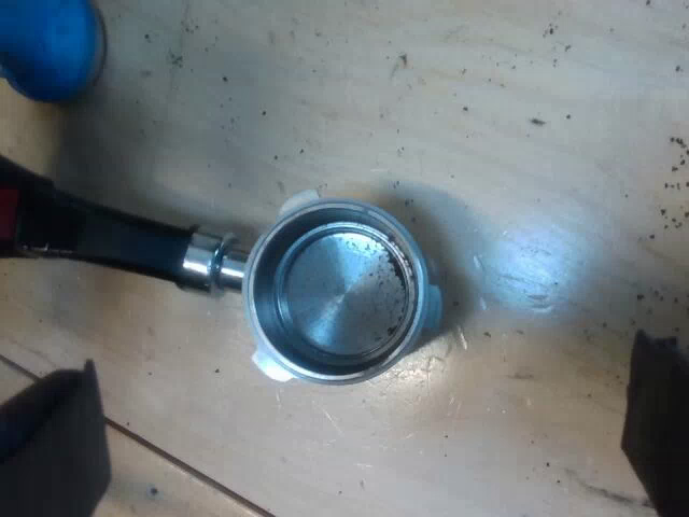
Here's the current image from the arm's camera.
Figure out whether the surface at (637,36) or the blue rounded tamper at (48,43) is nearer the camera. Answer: the surface at (637,36)
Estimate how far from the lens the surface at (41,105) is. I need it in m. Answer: 0.297 m
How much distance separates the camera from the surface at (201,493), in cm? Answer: 27.4 cm
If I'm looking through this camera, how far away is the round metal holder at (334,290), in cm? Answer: 24.4 cm
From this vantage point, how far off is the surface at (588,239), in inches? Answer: 8.5 in
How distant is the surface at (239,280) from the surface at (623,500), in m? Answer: 0.150 m
